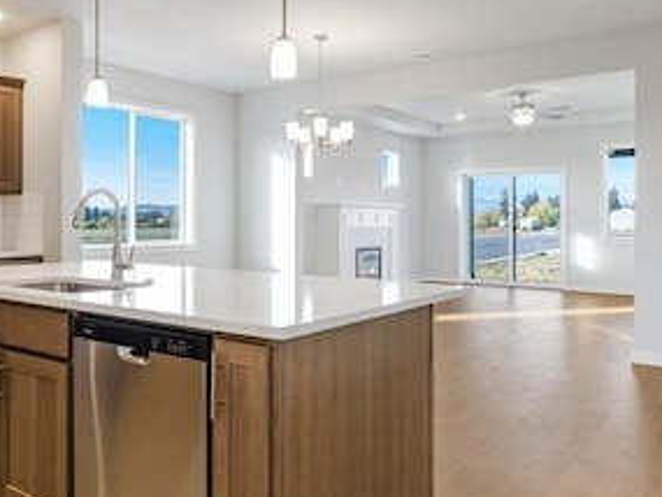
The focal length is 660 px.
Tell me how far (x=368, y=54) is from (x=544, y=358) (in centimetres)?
307

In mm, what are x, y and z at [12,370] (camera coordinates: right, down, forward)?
(-1113, 423, 2243)

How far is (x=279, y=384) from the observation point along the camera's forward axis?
1607 millimetres

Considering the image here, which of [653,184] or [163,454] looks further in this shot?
[653,184]

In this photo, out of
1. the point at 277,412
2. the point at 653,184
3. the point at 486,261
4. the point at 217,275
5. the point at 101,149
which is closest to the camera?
the point at 277,412

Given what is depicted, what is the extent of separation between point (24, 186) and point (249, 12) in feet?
7.40

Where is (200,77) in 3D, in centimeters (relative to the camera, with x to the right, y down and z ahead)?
(-142, -184, 697)

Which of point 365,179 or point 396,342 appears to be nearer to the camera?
point 396,342

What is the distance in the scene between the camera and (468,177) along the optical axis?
37.2 feet

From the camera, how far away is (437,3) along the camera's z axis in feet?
15.3

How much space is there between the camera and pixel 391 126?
9972 millimetres

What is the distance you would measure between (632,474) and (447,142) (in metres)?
8.76

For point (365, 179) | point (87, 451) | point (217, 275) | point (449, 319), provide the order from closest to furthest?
point (87, 451) → point (217, 275) → point (449, 319) → point (365, 179)

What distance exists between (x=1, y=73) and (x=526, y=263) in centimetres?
833

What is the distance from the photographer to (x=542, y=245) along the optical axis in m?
10.8

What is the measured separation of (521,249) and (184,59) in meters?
6.77

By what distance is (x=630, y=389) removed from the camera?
4614mm

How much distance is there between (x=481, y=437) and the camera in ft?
11.7

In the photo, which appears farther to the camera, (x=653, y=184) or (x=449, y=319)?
(x=449, y=319)

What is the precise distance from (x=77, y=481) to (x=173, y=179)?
545cm

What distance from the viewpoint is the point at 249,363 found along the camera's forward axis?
163 cm

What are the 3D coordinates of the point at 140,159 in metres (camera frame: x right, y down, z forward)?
(-2.02, -0.94, 6.79)

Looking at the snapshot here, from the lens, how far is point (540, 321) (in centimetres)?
748
